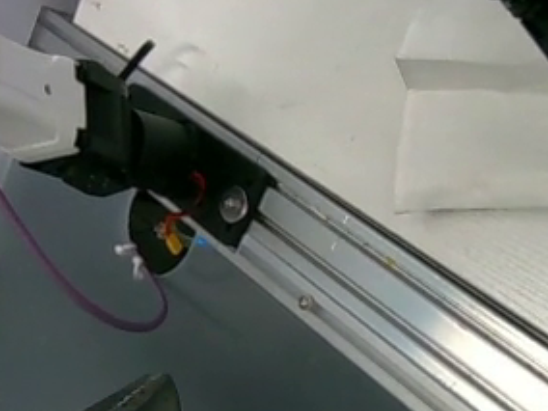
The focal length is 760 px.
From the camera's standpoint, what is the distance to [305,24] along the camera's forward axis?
0.609 metres

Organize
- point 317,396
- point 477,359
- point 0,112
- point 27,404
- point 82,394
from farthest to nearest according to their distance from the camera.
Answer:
point 27,404 → point 82,394 → point 317,396 → point 0,112 → point 477,359

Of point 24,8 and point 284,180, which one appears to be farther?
point 24,8

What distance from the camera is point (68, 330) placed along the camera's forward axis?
0.774 metres

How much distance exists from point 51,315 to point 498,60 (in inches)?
20.99

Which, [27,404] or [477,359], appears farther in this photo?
[27,404]

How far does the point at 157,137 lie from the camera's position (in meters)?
0.624

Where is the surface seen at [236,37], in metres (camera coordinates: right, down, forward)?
(-0.029, -0.139, 0.660)

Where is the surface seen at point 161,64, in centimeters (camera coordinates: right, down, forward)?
(-10.0, -12.6, 72.4)

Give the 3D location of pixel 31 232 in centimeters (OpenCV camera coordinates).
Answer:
(-25.3, 3.1, 83.9)

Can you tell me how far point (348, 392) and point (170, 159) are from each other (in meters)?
0.240

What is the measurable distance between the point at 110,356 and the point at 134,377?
0.127ft

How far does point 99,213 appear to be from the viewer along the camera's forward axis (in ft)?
2.496

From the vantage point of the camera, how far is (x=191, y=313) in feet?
2.155

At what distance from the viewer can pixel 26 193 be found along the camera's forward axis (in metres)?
0.854

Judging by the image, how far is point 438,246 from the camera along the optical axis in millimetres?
501

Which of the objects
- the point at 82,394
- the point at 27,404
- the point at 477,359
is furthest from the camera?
the point at 27,404

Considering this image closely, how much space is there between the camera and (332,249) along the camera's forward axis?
1.843 ft

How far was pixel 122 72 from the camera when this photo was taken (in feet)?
2.284

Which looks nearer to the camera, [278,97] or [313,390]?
[313,390]

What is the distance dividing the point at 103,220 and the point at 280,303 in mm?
244

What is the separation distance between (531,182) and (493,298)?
77 mm

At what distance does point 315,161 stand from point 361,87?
0.065 metres
